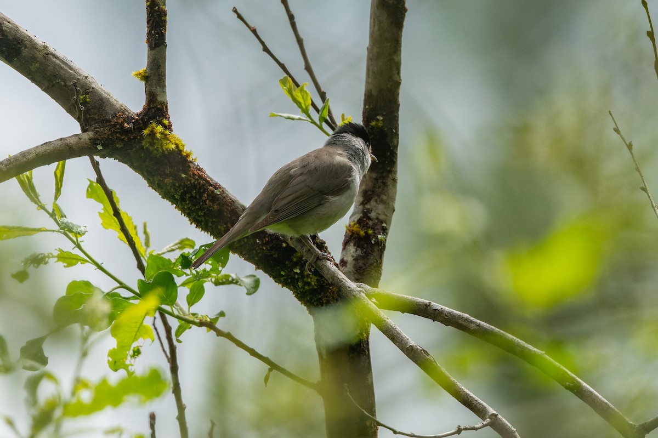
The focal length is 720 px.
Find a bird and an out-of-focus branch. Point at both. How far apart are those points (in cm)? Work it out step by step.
Bird: pixel (307, 191), depth ~ 44.5 cm
Out-of-focus branch: pixel (278, 62), depth ~ 41.4 cm
Difference across the image ~ 7.5 cm
Depth difference = 44.5 - 41.4 = 3.1 cm
Distance = sqrt(difference across the image**2 + depth difference**2) = sqrt(7.5**2 + 3.1**2) = 8.1 cm
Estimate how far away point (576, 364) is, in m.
0.190
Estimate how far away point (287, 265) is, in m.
0.370
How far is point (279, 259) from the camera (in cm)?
37.5
